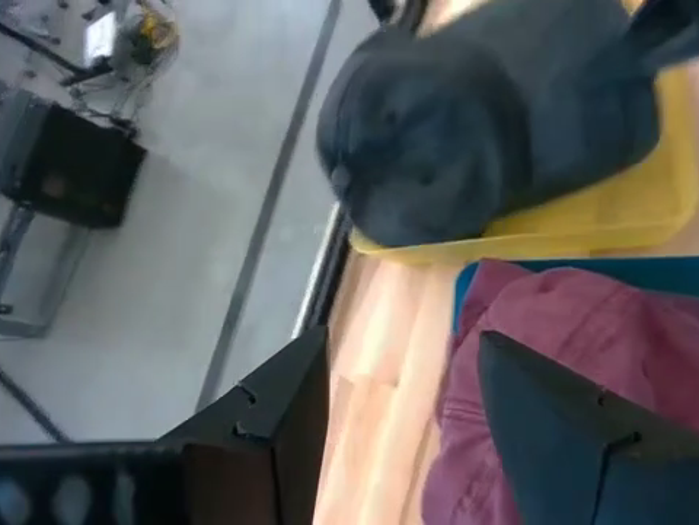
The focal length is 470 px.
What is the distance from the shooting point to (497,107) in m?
0.309

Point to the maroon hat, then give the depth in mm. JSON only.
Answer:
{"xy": [625, 336], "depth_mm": 229}

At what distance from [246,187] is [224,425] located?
203.7 cm

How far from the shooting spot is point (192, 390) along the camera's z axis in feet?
6.152

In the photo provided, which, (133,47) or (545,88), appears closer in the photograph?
(545,88)

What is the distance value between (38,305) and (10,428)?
681mm

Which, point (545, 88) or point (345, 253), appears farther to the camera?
point (345, 253)

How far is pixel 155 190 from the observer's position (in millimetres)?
2432

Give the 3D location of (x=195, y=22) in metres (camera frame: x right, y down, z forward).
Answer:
(-0.859, -1.344, 2.672)

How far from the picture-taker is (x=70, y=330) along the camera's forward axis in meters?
2.555

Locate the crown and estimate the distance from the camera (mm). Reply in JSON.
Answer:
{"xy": [481, 118], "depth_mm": 312}

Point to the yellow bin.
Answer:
[596, 219]

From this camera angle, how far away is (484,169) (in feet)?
1.085

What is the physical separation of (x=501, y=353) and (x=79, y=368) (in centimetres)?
275.0

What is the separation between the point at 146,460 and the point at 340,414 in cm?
43.7

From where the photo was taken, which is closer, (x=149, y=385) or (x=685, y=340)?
(x=685, y=340)

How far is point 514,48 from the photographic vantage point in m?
0.302

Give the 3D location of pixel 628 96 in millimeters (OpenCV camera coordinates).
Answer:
(177, -105, 291)

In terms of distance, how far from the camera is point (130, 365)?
7.090 ft

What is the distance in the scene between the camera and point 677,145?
1.119 feet
